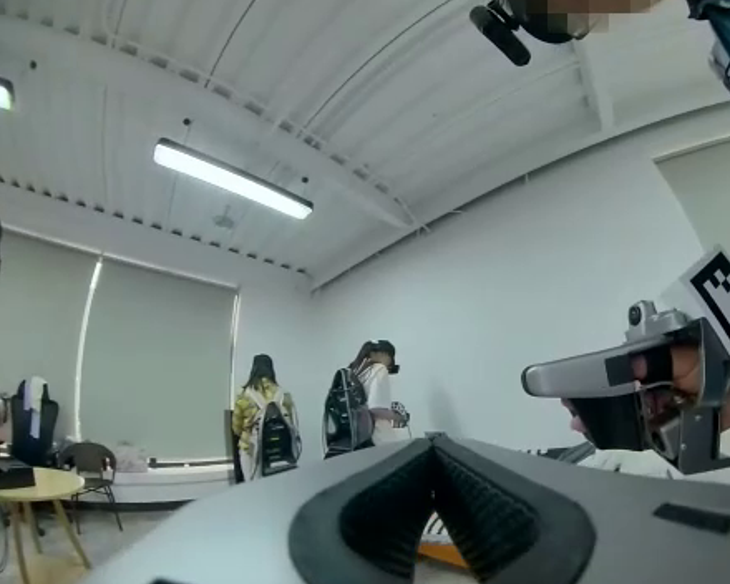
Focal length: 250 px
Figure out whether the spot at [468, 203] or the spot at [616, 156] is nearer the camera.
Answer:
The spot at [616, 156].
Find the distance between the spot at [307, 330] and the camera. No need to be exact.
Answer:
364 cm.
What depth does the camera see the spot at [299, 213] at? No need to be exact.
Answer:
197 cm.
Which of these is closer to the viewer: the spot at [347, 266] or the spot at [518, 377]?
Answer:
The spot at [518, 377].
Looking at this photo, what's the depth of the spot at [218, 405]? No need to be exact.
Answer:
268 cm.
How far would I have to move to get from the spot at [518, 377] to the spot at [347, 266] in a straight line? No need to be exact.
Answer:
228 cm.
